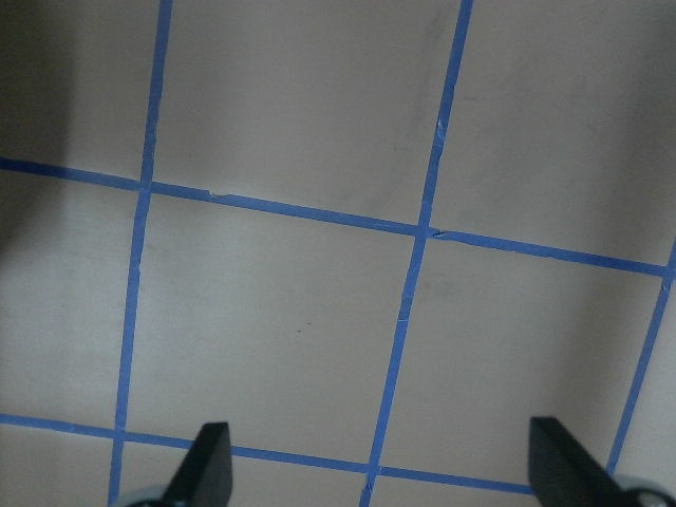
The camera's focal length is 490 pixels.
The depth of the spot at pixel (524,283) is 18.1 inches.
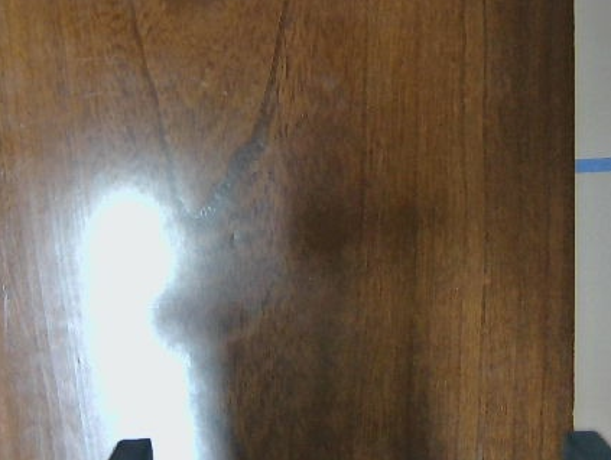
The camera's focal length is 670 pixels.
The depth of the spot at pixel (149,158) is 11.1 inches.
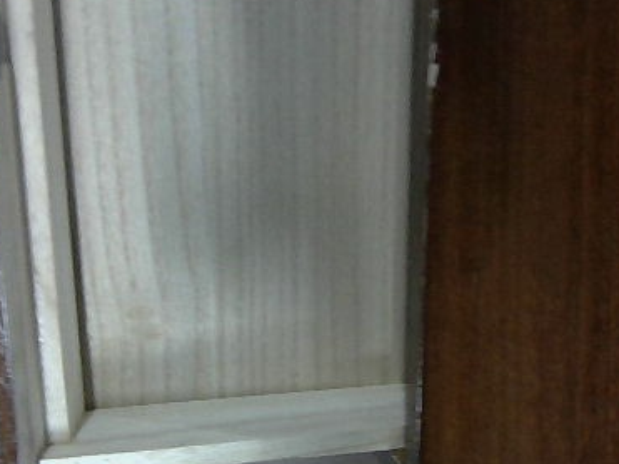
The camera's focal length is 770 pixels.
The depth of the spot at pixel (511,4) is 9.7 inches.
